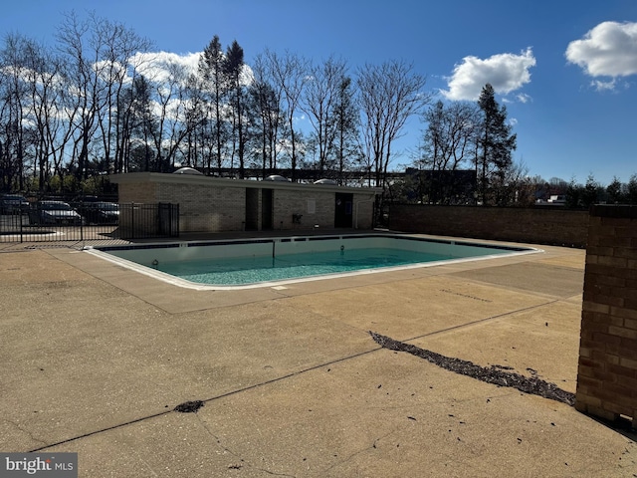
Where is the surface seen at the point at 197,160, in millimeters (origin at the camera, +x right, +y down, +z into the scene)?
(-10577, -6834, 36062)

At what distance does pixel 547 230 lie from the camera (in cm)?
1816

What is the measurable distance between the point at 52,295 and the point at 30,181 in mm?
42928

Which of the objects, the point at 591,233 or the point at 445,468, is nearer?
the point at 445,468

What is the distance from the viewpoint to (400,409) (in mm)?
2922

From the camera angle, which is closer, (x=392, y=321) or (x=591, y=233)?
(x=591, y=233)

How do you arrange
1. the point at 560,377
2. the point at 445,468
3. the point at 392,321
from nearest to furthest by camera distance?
the point at 445,468, the point at 560,377, the point at 392,321

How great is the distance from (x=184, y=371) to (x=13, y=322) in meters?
2.67

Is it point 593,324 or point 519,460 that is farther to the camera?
point 593,324

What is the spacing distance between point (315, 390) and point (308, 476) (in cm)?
102

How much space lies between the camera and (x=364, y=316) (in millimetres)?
5391

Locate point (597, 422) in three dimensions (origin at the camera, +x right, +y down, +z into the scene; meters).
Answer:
(1.89, 1.24, 2.79)

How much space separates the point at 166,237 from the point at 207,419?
14.0 metres

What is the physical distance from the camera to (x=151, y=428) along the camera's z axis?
8.53 feet

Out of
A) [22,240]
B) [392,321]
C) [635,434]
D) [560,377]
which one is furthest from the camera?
[22,240]

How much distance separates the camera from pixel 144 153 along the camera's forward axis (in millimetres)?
35938

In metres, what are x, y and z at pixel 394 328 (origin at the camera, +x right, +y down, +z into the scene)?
(0.91, 1.06, 4.90)

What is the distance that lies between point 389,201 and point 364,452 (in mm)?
25649

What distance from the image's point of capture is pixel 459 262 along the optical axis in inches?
422

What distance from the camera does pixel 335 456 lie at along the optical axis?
236cm

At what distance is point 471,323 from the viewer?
5246mm

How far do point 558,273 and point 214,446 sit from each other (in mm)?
9642

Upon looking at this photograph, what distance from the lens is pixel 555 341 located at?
4605 mm
